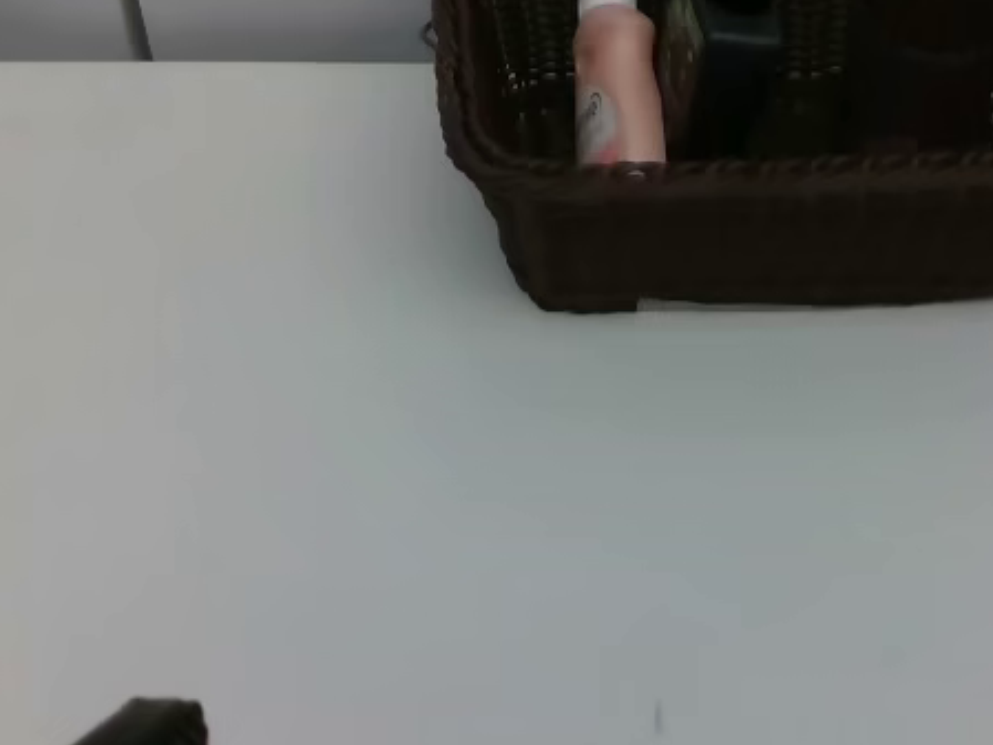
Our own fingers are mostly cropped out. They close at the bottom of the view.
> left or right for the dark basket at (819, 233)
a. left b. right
b.
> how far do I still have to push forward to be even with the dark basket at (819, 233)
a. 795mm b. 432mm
b.
